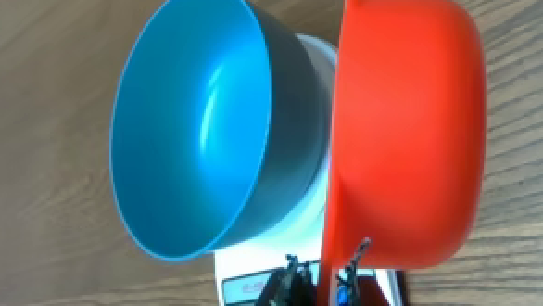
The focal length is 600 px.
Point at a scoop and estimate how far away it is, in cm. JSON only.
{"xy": [410, 84], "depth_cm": 10.5}
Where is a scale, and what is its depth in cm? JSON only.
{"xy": [249, 260], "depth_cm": 41.4}
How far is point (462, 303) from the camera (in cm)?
32.9
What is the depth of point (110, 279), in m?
0.57
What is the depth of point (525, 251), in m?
0.31
